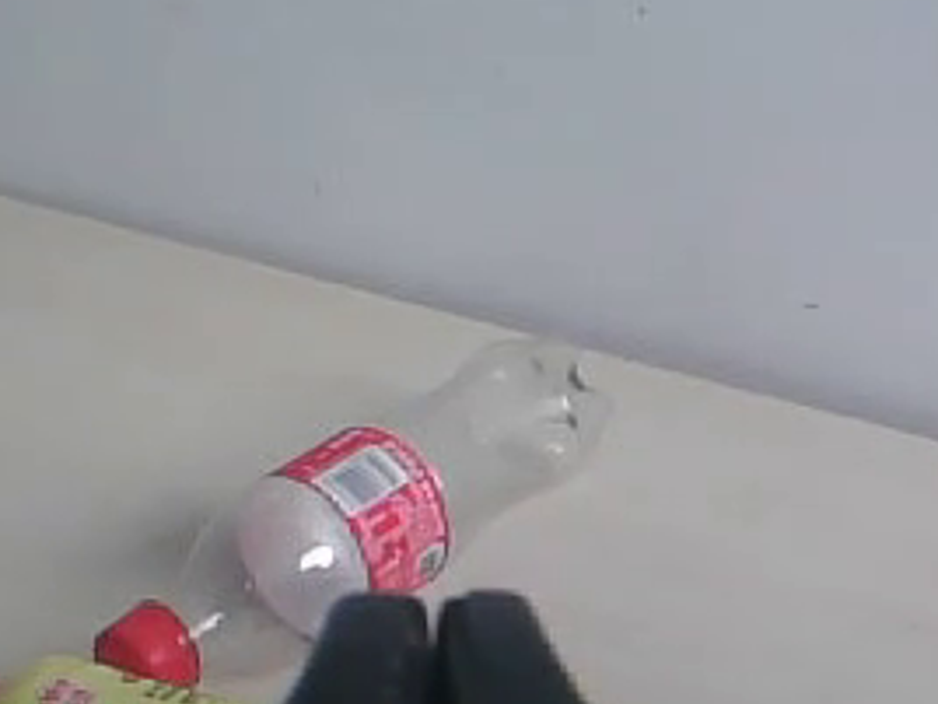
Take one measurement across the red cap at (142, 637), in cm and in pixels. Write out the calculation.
Actual size ~ 3.0 cm
Opposite edges: (106, 628), (197, 651)
Size in pixels = sqrt((197 - 106)**2 + (651 - 628)**2) = 94 px
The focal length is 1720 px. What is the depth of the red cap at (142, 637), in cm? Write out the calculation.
Depth = focal length * actual size / size in pixels = 1720 * 3.0 / 94 = 54.9 cm
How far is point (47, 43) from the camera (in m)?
0.891
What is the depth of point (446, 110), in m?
0.815
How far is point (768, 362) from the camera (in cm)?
80.5
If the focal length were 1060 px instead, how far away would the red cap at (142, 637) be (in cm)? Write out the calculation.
Depth = focal length * actual size / size in pixels = 1060 * 3.0 / 94 = 33.8 cm
